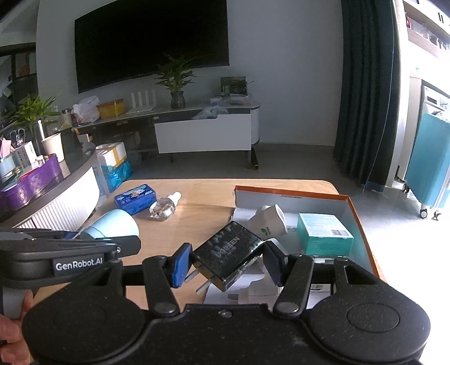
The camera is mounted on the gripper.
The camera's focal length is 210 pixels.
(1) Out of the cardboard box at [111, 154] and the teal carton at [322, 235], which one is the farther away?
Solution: The cardboard box.
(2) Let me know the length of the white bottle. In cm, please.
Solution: 7.9cm.
